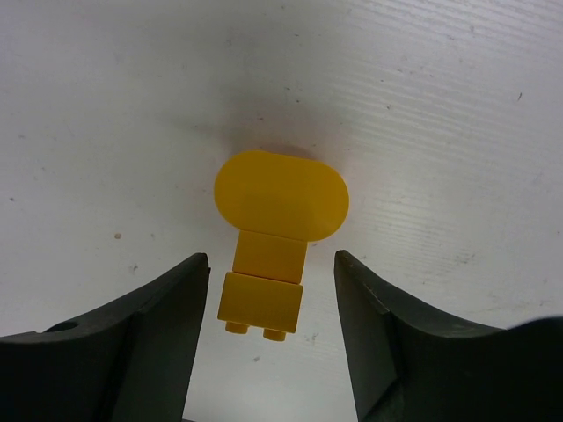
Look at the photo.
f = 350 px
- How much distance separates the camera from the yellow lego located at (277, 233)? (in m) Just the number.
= 0.158
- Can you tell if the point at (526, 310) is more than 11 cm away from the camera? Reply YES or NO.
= YES
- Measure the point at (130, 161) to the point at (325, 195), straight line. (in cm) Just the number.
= 11.6
